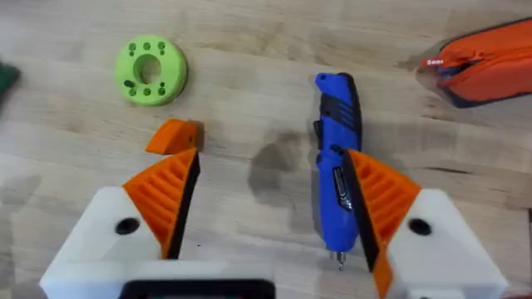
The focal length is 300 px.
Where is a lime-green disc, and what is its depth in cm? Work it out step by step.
Pixel: (148, 46)
Edge pixels: (115, 70), (186, 70)
Apparent size = 186 - 115 = 71 px
Actual size ≈ 8.9 cm
Depth = focal length · actual size / apparent size = 300 · 8.9 / 71 = 37.6 cm
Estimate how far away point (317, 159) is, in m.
0.350
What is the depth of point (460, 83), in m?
0.313
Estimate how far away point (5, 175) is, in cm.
41.9
